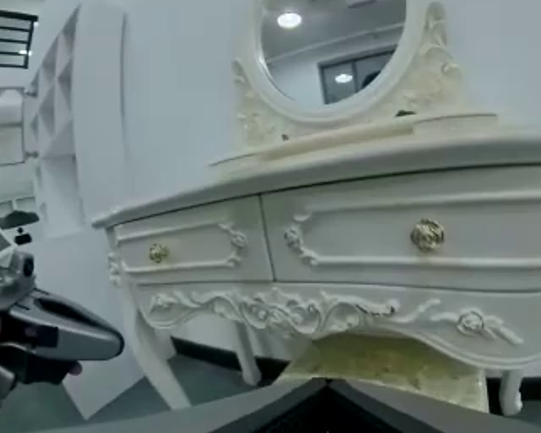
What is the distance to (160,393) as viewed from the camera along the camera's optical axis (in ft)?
2.005

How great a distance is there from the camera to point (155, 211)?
0.429 metres

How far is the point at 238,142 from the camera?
0.818m

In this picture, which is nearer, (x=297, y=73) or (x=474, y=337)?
(x=474, y=337)

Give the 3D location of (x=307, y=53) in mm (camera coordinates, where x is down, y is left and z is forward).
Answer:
(-482, -87, 697)

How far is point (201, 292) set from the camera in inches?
16.40

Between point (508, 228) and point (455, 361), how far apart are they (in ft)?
0.840

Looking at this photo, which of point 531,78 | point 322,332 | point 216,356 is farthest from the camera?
point 216,356

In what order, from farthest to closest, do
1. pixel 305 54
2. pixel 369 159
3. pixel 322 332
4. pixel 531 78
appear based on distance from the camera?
pixel 305 54, pixel 531 78, pixel 322 332, pixel 369 159

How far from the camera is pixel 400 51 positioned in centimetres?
52.5

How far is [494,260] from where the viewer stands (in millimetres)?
167

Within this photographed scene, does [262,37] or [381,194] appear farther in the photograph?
[262,37]

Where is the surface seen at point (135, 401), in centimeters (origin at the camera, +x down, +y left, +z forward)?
(77.7, 64.2, 94.2)

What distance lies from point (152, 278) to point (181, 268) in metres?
0.087

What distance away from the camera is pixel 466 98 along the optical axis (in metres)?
0.452

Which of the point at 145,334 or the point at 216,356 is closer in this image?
the point at 145,334

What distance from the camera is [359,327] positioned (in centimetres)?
26.8

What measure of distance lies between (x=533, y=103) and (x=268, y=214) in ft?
2.104

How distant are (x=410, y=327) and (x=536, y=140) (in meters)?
0.220

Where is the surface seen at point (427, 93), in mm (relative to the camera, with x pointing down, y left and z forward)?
(-302, -346, 501)

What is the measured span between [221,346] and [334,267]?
977 mm

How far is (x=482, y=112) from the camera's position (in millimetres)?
358

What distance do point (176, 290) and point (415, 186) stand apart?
0.415 m
